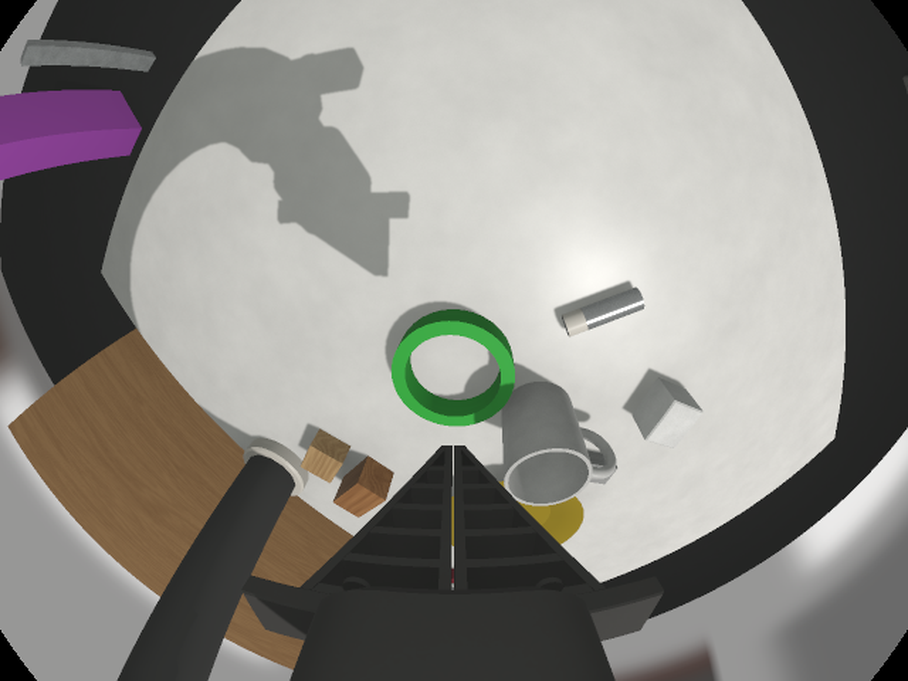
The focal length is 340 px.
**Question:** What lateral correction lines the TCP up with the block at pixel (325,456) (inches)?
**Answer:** For the fingers to line up with the block at pixel (325,456), the hand should shift 5.2 inches left.

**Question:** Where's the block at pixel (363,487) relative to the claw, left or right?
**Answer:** Measured against the claw, the block at pixel (363,487) lies left.

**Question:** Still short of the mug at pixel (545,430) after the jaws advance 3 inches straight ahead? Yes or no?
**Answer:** Yes

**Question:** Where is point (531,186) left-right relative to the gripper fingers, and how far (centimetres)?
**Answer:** The sideways correction needed to align the end effector with point (531,186) is 5.5 centimetres right.

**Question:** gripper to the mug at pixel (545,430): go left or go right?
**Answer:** To grasp the mug at pixel (545,430), the jaws have to slide right.

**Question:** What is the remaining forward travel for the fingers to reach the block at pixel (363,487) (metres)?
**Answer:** Only counting the approach direction, the block at pixel (363,487) is forward of the fingertip plane by 0.159 metres.

